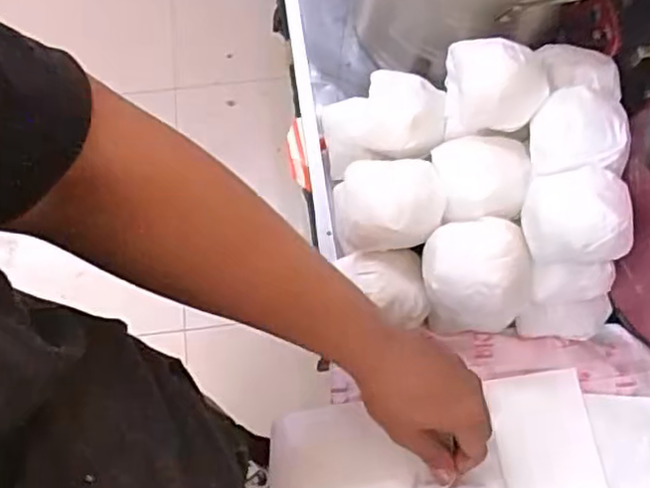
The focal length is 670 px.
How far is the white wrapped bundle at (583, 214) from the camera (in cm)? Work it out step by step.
Opposite edges: (520, 214), (633, 214)
Real span ≈ 8.3 cm
Span in pixels = 633 - 520 = 113 px
Depth = focal length · real span / span in pixels = 670 · 8.3 / 113 = 49.2 cm
